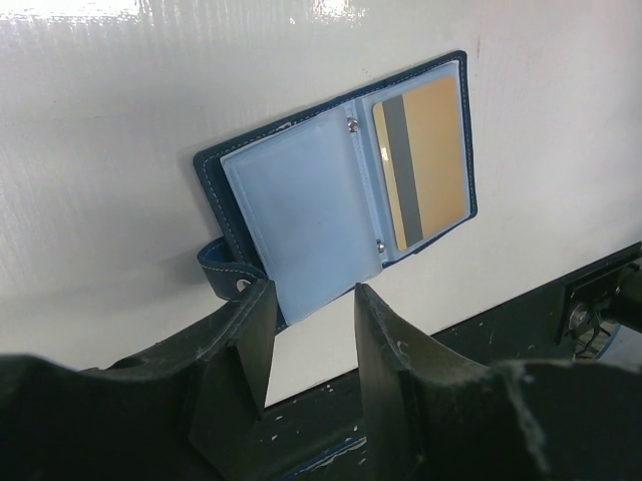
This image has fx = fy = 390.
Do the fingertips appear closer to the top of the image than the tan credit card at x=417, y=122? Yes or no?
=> no
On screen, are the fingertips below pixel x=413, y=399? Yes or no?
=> no
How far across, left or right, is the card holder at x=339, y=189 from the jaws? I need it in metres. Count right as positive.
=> 0.011
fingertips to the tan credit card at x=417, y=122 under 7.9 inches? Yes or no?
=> yes
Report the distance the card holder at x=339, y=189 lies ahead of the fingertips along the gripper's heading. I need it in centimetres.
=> 6.3
